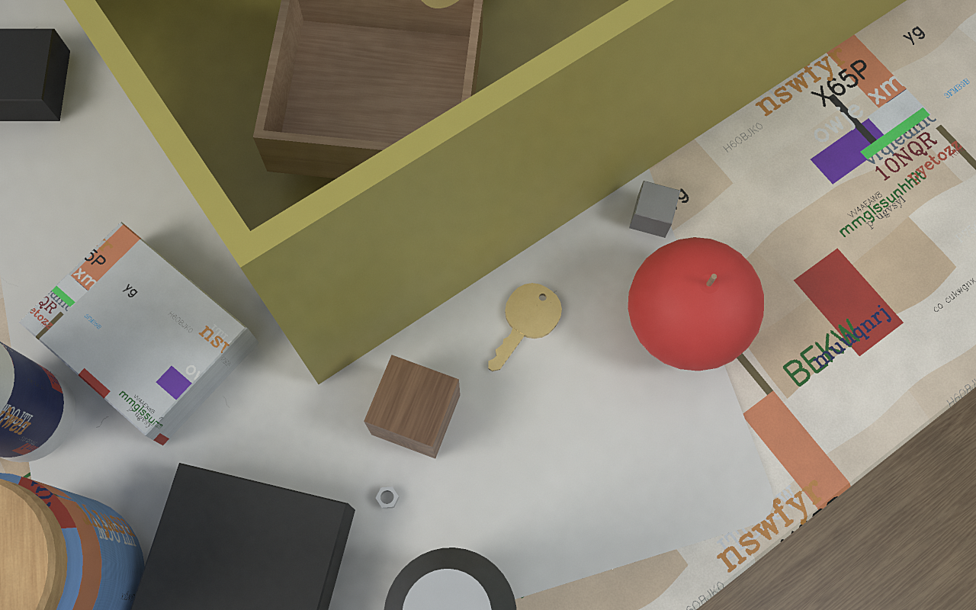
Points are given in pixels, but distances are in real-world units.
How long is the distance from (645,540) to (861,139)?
25.2 centimetres

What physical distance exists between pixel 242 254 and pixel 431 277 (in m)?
0.142

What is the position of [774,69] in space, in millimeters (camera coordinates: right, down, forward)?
(152, -125, 518)

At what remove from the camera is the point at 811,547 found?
4.445 feet

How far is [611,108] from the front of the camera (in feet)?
1.377

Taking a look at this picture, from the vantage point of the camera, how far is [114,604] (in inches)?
16.60

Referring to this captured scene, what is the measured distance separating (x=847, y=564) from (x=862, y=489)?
109 millimetres

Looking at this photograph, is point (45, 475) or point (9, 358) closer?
point (9, 358)

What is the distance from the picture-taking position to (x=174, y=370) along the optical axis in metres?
0.464

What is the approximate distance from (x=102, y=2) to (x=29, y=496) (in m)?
0.308

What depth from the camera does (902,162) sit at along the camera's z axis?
0.535m

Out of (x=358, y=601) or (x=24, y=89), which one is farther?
(x=24, y=89)

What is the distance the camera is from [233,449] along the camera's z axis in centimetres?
48.1

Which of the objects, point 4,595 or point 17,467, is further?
point 17,467

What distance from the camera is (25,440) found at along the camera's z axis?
451 millimetres

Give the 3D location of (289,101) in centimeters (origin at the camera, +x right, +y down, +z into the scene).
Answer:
(-10.3, -10.5, 50.6)

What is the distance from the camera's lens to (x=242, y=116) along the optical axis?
1.755ft
